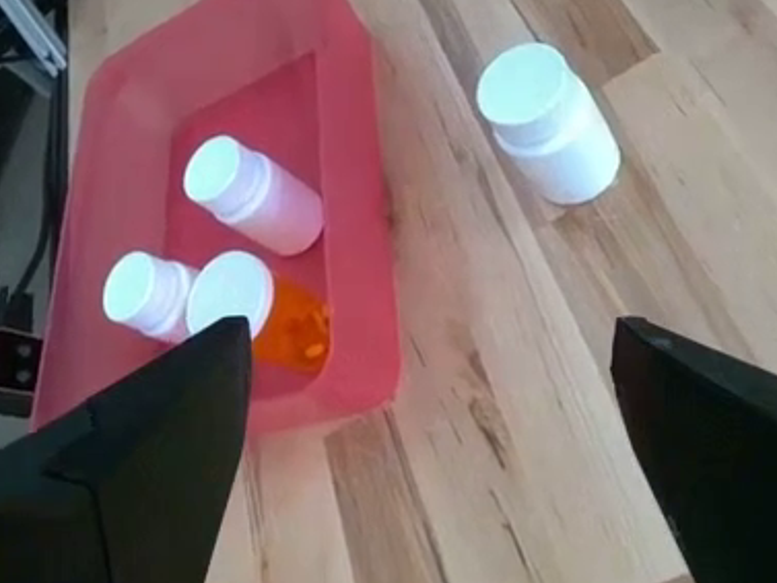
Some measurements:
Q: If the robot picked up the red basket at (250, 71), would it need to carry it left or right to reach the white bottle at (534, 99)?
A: right
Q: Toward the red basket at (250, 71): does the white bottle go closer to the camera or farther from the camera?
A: farther
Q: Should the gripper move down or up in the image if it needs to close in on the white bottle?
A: up
